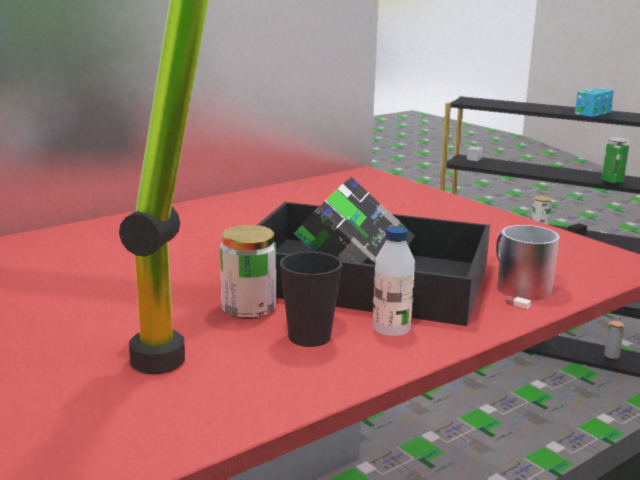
[INFO] depth of the cup at (310, 296) (m): 1.07
[INFO] estimated 3D distance, the jar at (248, 271) to the mug at (526, 261) (m): 0.44
[INFO] distance the box at (349, 225) to the cup at (310, 296) (m): 0.22
[INFO] direct distance pixel (211, 60)–pixel (361, 305) (m): 0.72
